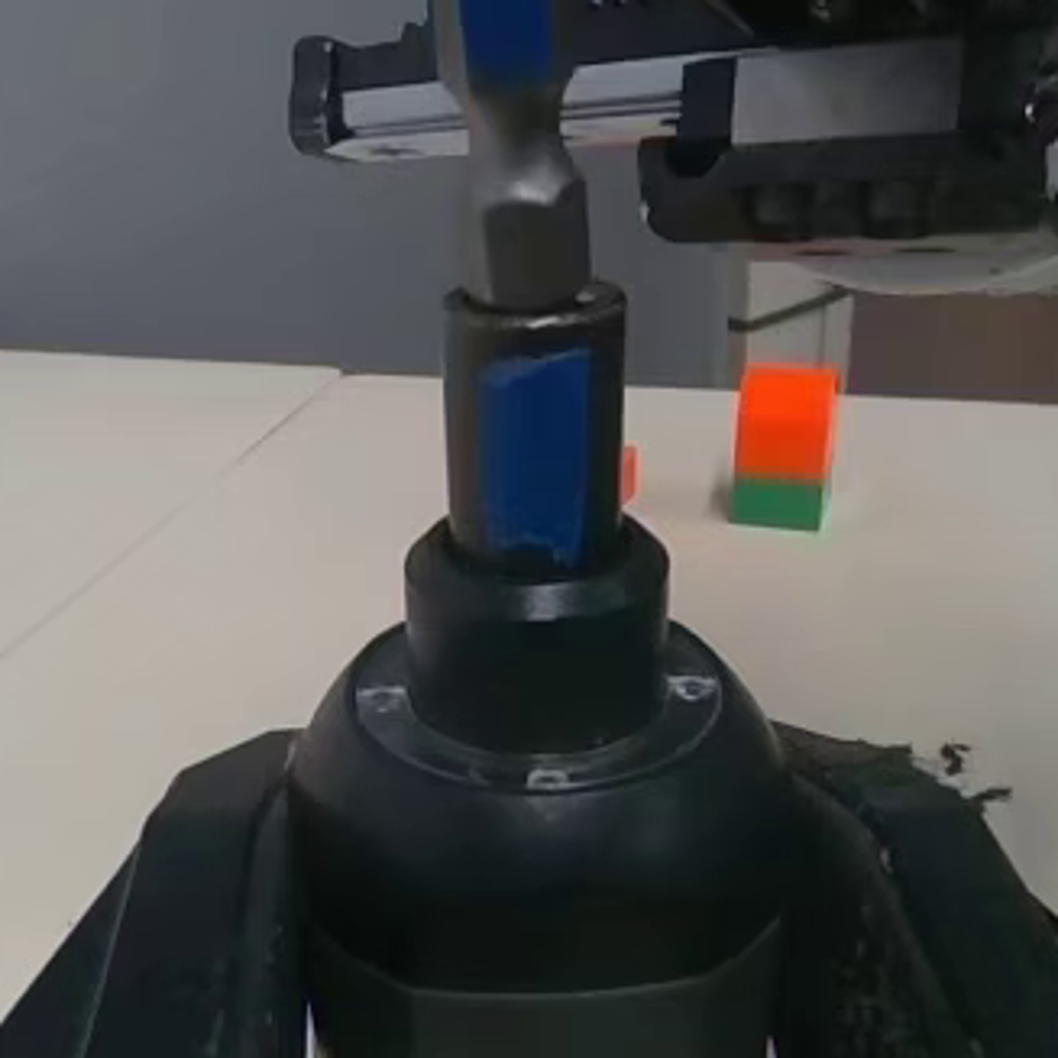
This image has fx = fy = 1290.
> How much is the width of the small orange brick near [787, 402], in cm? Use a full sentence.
The physical width of the small orange brick near [787, 402] comes out to 3.2 cm.
